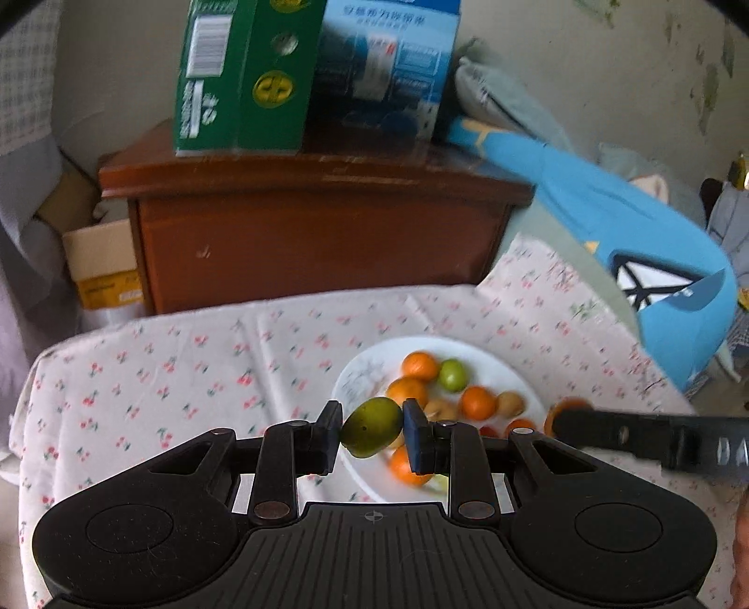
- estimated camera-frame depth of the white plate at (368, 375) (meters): 0.314
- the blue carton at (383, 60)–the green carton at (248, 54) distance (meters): 0.325
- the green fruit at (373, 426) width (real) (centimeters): 2.8
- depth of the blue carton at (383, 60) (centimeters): 43.3
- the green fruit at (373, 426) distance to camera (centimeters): 13.7
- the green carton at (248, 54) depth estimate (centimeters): 20.2
